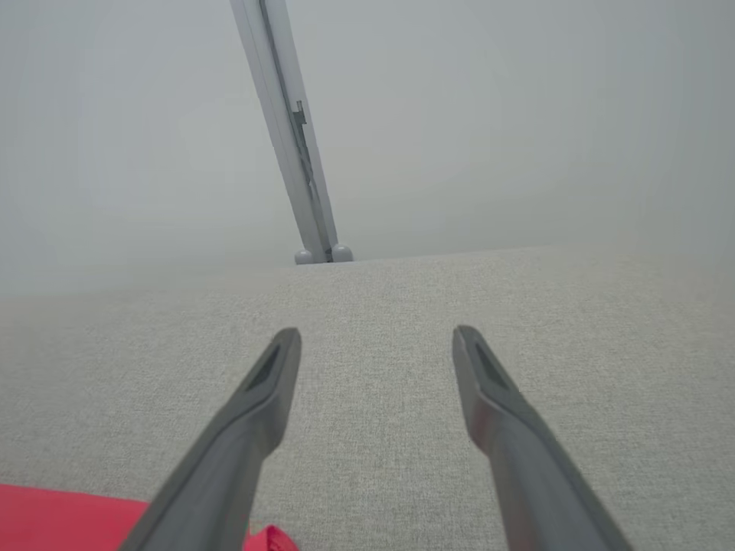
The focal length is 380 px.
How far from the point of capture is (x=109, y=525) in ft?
0.700

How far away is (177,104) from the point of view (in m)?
0.611

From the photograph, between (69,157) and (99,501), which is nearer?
(99,501)

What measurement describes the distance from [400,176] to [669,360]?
1.539 feet

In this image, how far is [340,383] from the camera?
287 mm

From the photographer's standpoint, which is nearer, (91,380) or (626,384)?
(626,384)

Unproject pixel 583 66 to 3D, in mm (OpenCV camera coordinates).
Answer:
(299, -291, 507)

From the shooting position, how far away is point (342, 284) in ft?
1.343

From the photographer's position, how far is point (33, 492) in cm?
23.9

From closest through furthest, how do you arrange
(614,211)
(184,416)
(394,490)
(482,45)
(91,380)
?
1. (394,490)
2. (184,416)
3. (91,380)
4. (482,45)
5. (614,211)

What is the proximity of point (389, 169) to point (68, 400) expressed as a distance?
51.8 centimetres

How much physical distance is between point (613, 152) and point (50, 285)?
120.6 cm

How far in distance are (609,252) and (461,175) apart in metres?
0.287

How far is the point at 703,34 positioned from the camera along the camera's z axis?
46.2 cm

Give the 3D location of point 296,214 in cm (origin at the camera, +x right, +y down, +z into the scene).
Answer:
(-13.3, -11.5, 70.8)

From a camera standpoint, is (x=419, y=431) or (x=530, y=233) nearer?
(x=419, y=431)

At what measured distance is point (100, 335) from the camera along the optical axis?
403 mm

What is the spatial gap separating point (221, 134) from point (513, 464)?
2.241 ft

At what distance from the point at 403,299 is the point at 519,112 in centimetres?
37.8

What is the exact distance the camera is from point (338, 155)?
63.5cm

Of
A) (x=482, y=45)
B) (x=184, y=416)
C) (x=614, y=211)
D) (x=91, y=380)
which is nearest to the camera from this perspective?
(x=184, y=416)

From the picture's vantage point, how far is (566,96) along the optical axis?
53.1 cm

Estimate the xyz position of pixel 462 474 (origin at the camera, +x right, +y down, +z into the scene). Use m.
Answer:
(0.056, 0.118, 0.221)
